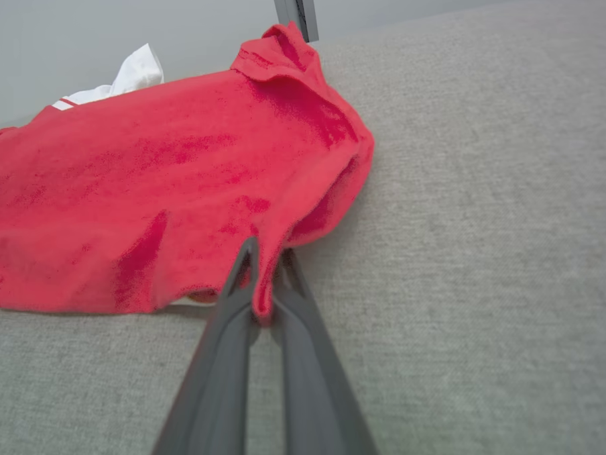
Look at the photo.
Input: what is distance of the spot at [542, 118] to the camera
Report lengths in centimetres.
Output: 16.4 centimeters
Input: depth of the garment at [144, 191]
Report lengths in centimetres.
Output: 17.6 centimeters
Input: So how far is the garment at [144, 191] from the spot at [563, 268], in centimetres?
Output: 18.9 centimeters
Input: Which one is closer up, the spot at [96, 102] or the spot at [404, 169]?
Output: the spot at [404, 169]
Input: Depth estimate for the spot at [587, 123], please. Report lengths in centimetres.
Output: 15.7 centimeters
Input: How far away does the spot at [563, 268] sit from the point where this was shot, in centimetres?
Output: 11.5 centimeters
Input: How far from the camera would you say the spot at [90, 201] is, in centimetres?
Output: 17.9 centimeters
